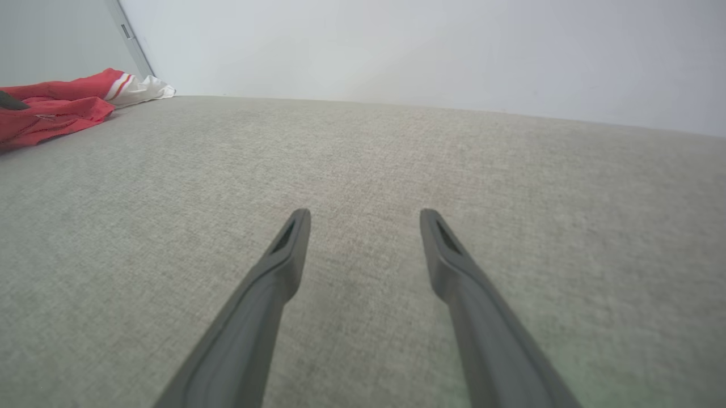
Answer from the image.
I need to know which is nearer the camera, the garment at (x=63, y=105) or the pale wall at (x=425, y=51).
The garment
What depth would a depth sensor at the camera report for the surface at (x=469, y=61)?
407 millimetres
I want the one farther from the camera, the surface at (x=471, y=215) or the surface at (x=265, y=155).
The surface at (x=265, y=155)
